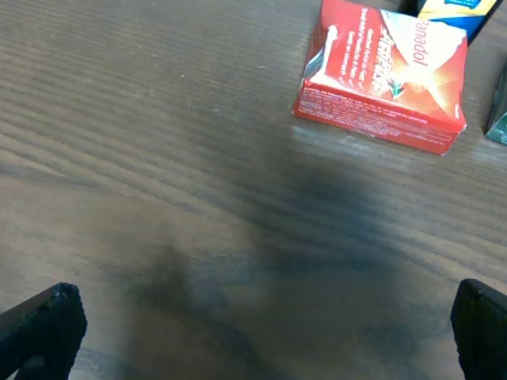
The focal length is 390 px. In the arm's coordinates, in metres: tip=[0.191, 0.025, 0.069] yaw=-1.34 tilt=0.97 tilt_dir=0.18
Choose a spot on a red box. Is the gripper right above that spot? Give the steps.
Red box: at (382, 78)
Spot straight below the gripper: (240, 337)
Error right in the image ≈ 0.067 m
Error up in the image ≈ 0.120 m
Image right, in the arm's axes = (cos(yaw), sin(yaw)) = (cos(-1.34), sin(-1.34)) = (0.229, -0.973)
Image up, in the arm's axes = (-sin(yaw), cos(yaw)) = (0.973, 0.229)
Move = error right × image right + error up × image up = 0.067 × (0.229, -0.973) + 0.120 × (0.973, 0.229) = (0.132, -0.038) m
Target = tip + move = (0.191, 0.025) + (0.132, -0.038) = (0.323, -0.013) m
Length of the move = √(0.132² + (-0.038)²) = 0.137 m
Lined up (within 0.02 m)? 0.137 ≥ 0.02, so no
